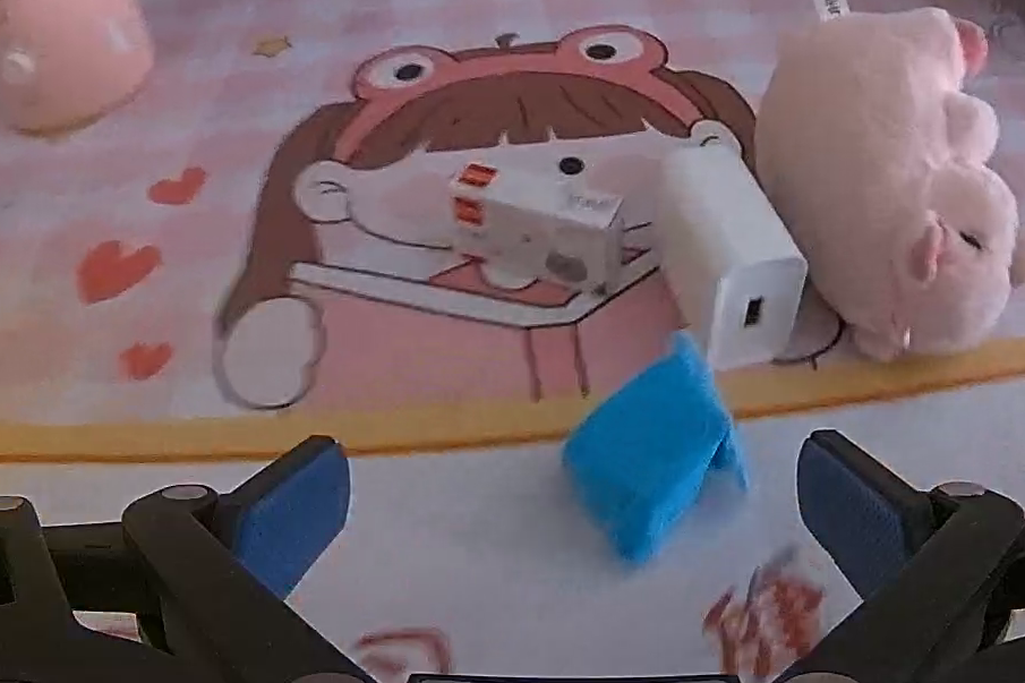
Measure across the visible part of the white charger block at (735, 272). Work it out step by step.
True size ≈ 6.6 cm
Endpoints: (688, 148), (768, 360)
Size in pixels = √((768 - 688)² + (360 - 148)²) = 227 px
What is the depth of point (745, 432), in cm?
22.4
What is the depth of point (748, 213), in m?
0.224
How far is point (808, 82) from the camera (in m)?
0.240
